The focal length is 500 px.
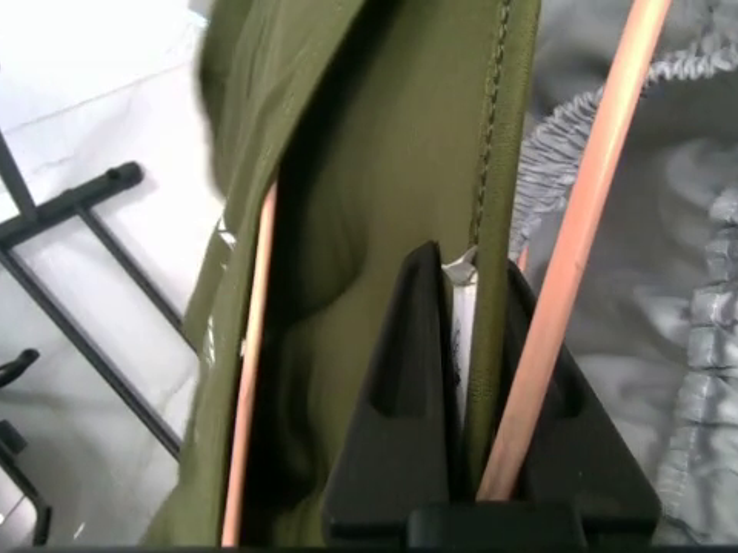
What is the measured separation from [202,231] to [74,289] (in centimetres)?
25.5

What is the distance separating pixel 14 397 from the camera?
34.52 inches

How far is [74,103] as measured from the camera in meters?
1.036

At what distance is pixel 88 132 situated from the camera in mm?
1033

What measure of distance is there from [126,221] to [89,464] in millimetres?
452

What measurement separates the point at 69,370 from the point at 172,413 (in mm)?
189

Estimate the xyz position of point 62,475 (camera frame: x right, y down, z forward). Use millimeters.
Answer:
(-517, 337, 875)

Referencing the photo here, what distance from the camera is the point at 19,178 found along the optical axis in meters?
0.792

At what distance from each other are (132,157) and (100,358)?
41.2 cm

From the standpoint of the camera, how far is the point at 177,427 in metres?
0.953

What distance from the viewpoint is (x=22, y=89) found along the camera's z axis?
100.3 cm

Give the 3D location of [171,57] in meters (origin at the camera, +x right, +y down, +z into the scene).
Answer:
(-0.440, -0.490, 1.141)

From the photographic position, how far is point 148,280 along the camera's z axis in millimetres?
1002

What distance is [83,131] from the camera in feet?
3.378

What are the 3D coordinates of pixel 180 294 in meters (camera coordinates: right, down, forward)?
(-0.373, 0.035, 1.022)

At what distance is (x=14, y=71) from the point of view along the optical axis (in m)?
1.006

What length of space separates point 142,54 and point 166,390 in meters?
0.724

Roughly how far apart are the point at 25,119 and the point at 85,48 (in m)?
0.201
